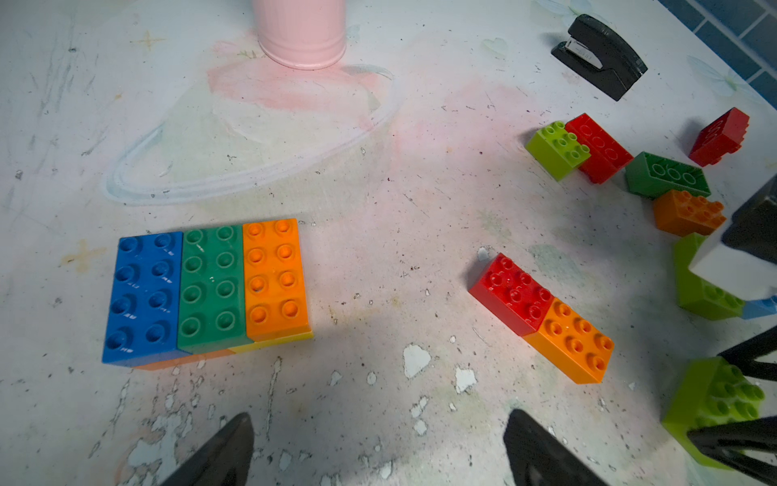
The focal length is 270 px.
Relative to my fingers, the blue brick at (141, 333) is on my left.
Depth-wise, along the approach, the block at (573, 345) lies in front of the fingers by 2.9 inches.
Before approaching the orange brick at (686, 215), the arm must first move 10.9 inches right and 0.4 inches up.
With respect to the gripper tips, the lateral displacement of the block at (573, 345) is 5.0 inches right.
Ignoring sideways offset, the blue brick at (141, 333) is ahead of the fingertips along the tool axis by 1.7 inches.
